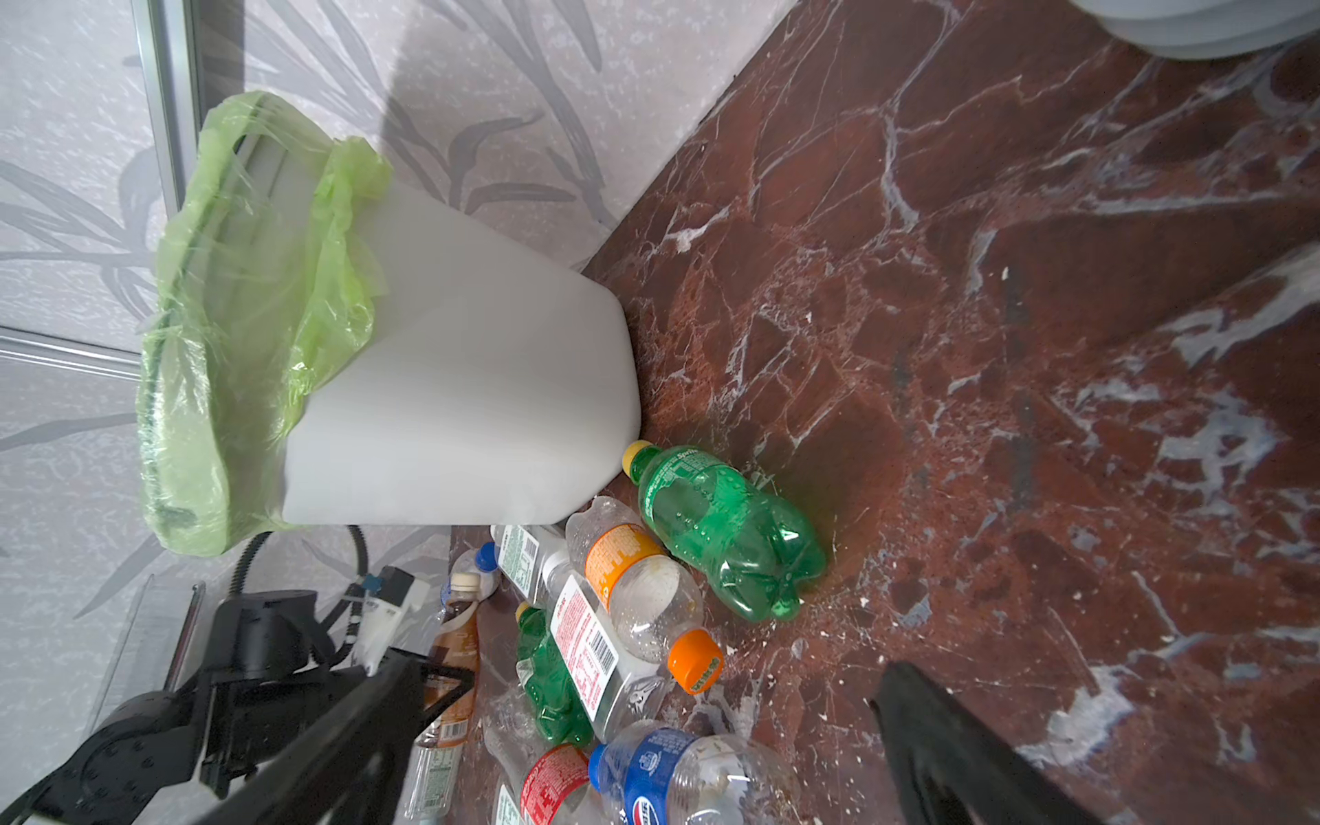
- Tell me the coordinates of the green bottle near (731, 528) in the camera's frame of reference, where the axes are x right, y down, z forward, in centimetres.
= (4.6, 5.5, 24.2)
